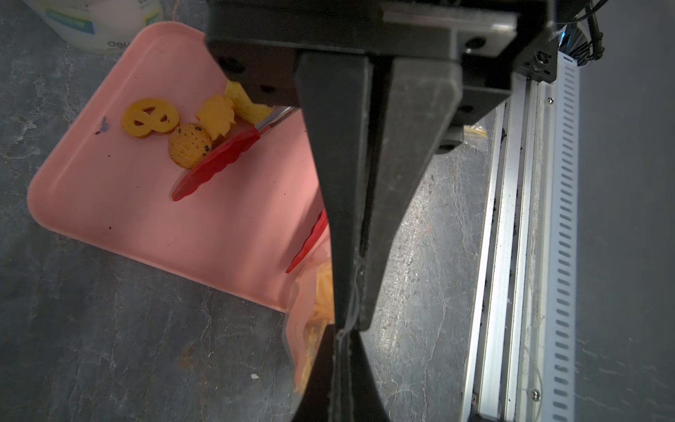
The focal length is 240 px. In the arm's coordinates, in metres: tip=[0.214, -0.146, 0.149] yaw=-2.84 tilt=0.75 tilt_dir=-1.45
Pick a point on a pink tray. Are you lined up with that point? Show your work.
Pink tray: pixel (226, 238)
Where the gripper would land if it went straight down: (316, 300)
Gap right in the picture ≈ -0.087 m
Gap up in the picture ≈ 0.054 m
Picture right, in the arm's axes = (cos(yaw), sin(yaw)) = (cos(-2.84), sin(-2.84)) = (-0.955, -0.297)
Picture up, in the arm's axes = (-sin(yaw), cos(yaw)) = (0.297, -0.955)
Move = gap right × picture right + gap up × picture up = -0.087 × (-0.955, -0.297) + 0.054 × (0.297, -0.955) = (0.099, -0.026) m
Target = tip + move = (0.214, -0.146) + (0.099, -0.026) = (0.313, -0.172) m
Distance to move = √(0.099² + (-0.026)²) = 0.102 m
Lined up (within 0.02 m)? 0.102 ≥ 0.02, so no
